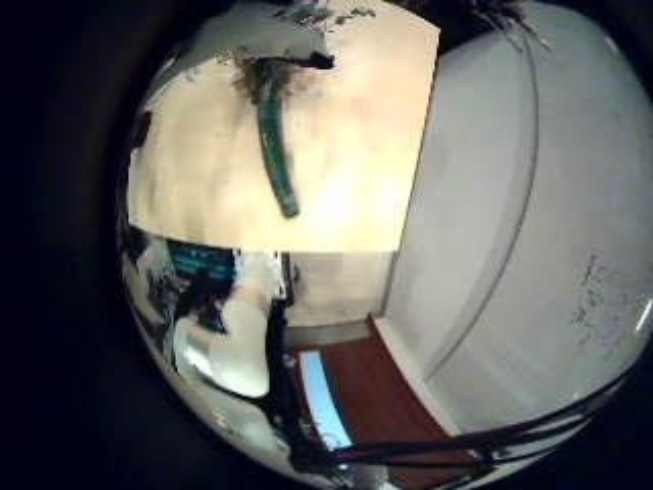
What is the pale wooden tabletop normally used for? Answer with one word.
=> Support
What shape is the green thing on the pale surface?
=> Long, thin and slightly curved
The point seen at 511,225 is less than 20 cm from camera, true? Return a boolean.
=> false
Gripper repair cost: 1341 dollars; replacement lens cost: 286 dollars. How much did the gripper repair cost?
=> The gripper repair cost 1341 dollars.
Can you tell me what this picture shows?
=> A round, distorted wide-angle view shows a green object on a pale surface, with a grey-white area to the right, a reddish-brown surface below and some dark cables.
